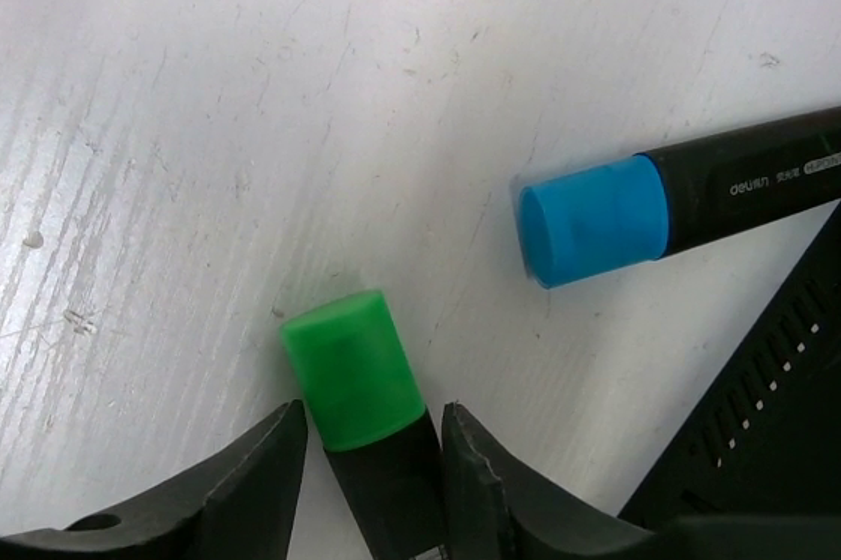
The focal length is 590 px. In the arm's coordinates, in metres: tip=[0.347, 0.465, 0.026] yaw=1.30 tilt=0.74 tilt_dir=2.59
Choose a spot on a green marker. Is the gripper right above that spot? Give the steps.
Green marker: at (355, 376)
Where the gripper would land: (372, 416)
Gap right in the picture ~ -0.007 m
Gap up in the picture ~ 0.014 m
Picture right, in the arm's axes = (cos(yaw), sin(yaw)) = (cos(1.30), sin(1.30)) = (0.267, 0.964)
Picture up, in the arm's axes = (-sin(yaw), cos(yaw)) = (-0.964, 0.267)
Move = gap right * picture right + gap up * picture up = -0.007 * (0.267, 0.964) + 0.014 * (-0.964, 0.267) = (-0.015, -0.003) m
Goal = tip + move = (0.347, 0.465) + (-0.015, -0.003) = (0.332, 0.462) m
Distance to move = sqrt((-0.015)**2 + (-0.003)**2) = 0.015 m
Lined up (within 0.02 m)? 0.015 < 0.02, so yes
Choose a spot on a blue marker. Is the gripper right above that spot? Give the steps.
Blue marker: at (592, 224)
Where the gripper would land: (372, 416)
Gap right in the picture ~ 0.050 m
Gap up in the picture ~ 0.048 m
Picture right, in the arm's axes = (cos(yaw), sin(yaw)) = (cos(1.30), sin(1.30)) = (0.267, 0.964)
Picture up, in the arm's axes = (-sin(yaw), cos(yaw)) = (-0.964, 0.267)
Move = gap right * picture right + gap up * picture up = 0.050 * (0.267, 0.964) + 0.048 * (-0.964, 0.267) = (-0.033, 0.061) m
Goal = tip + move = (0.347, 0.465) + (-0.033, 0.061) = (0.314, 0.526) m
Distance to move = sqrt((-0.033)**2 + 0.061**2) = 0.069 m
Lined up (within 0.02 m)? 0.069 >= 0.02, so no
